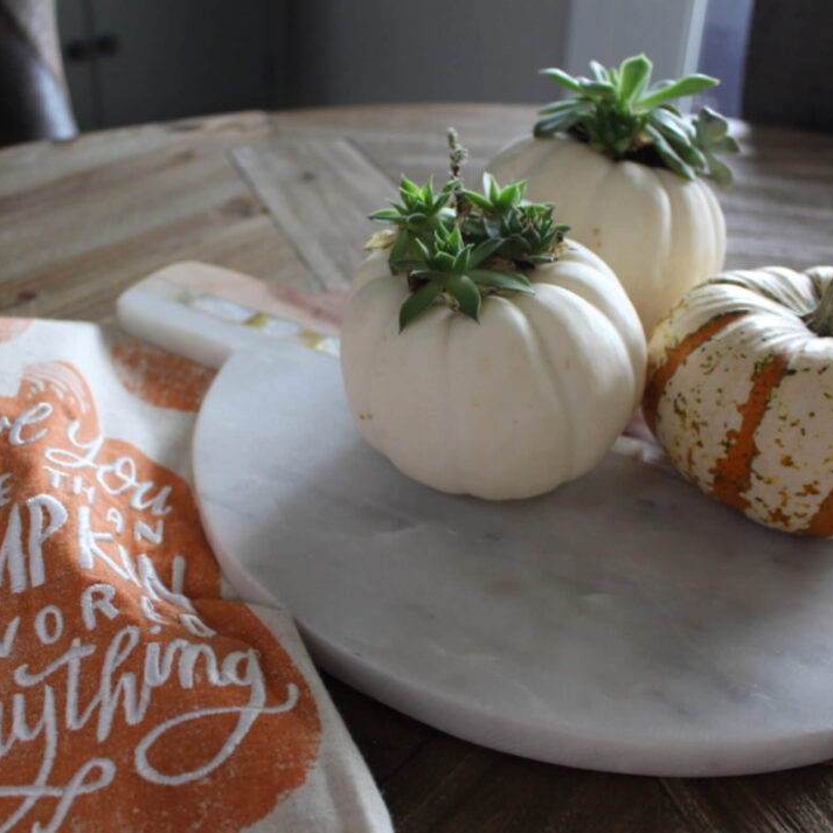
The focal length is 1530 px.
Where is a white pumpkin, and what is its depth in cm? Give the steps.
Location: (494, 377)
Edge pixels: (346, 389), (643, 368)
Size in pixels = √((643 - 346)² + (389 - 368)²) = 298 px
Physical size ≈ 10.2 cm
Distance = focal length · physical size / size in pixels = 1530 · 10.2 / 298 = 52.4 cm
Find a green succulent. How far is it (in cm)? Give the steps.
Location: (640, 119)
Edge pixels: (542, 71), (738, 148)
Size in pixels = √((738 - 542)² + (148 - 71)²) = 211 px
Physical size ≈ 8.2 cm
Distance = focal length · physical size / size in pixels = 1530 · 8.2 / 211 = 59.5 cm
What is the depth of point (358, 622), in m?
0.507
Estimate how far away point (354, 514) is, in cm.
55.1
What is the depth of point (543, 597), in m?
0.518
